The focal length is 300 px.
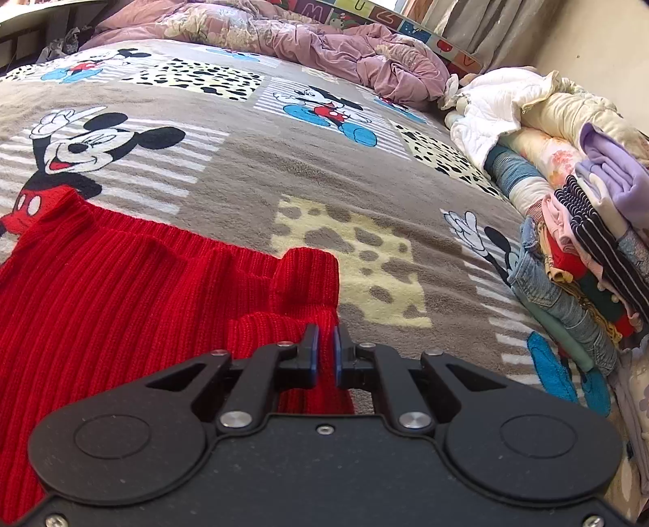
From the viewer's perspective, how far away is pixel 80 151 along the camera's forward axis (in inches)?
8.73

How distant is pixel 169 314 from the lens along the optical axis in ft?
0.479

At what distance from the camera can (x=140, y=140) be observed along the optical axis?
267 millimetres

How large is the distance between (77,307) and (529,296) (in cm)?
42.9

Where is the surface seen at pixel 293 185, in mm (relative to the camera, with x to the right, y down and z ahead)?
(-34, -78, 309)

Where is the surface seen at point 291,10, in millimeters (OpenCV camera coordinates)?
(-173, -1228, 1098)

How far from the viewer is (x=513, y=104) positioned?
62.4cm

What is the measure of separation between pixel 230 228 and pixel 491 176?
768mm

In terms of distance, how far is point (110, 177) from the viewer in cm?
21.6

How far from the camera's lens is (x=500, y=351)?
0.805ft

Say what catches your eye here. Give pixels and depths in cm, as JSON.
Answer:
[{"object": "red ribbed knit sweater", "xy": [122, 280], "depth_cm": 14.5}, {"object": "crumpled pink quilt", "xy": [325, 45], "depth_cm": 101.9}, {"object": "Mickey Mouse blanket", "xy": [252, 170], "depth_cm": 30.0}]

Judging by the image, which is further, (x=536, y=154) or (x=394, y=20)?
(x=394, y=20)

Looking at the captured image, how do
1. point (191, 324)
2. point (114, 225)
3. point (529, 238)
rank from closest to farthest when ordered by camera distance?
point (191, 324), point (114, 225), point (529, 238)

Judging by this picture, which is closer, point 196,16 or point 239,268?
point 239,268

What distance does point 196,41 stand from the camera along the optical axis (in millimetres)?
852

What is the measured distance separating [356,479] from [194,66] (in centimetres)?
81.2

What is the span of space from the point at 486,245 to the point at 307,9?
143.2 cm

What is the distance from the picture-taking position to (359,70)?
105.8 cm
